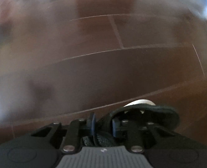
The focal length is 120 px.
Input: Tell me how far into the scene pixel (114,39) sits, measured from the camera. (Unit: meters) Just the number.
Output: 0.286
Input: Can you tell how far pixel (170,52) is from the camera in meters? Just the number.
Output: 0.302
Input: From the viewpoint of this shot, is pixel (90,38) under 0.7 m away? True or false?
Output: True
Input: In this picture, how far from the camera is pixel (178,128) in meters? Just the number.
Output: 0.258
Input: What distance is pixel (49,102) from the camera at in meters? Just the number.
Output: 0.237
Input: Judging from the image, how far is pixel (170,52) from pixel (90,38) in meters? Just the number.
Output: 0.239
